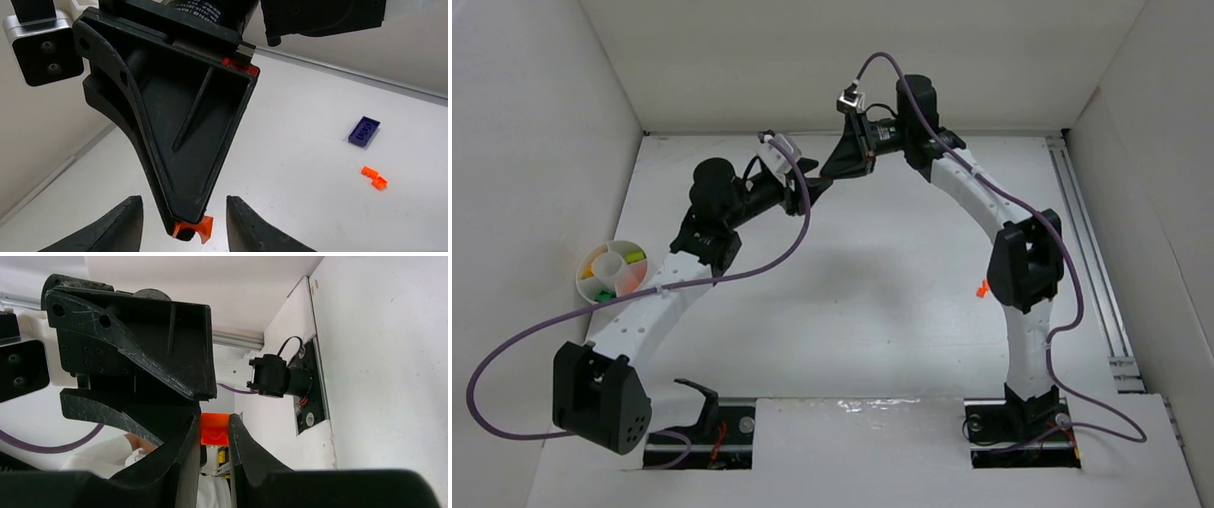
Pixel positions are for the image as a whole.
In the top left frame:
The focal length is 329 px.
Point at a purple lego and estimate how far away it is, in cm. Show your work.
Location: (364, 131)
Edge pixels: (355, 126), (372, 137)
Apparent size = sqrt((372 - 355)**2 + (137 - 126)**2) = 20 px
True size ~ 3.5 cm
Distance = focal length * true size / apparent size = 329 * 3.5 / 20 = 57.6 cm
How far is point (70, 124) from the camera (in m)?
0.61
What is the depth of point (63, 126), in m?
0.59
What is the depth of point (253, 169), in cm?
54.9
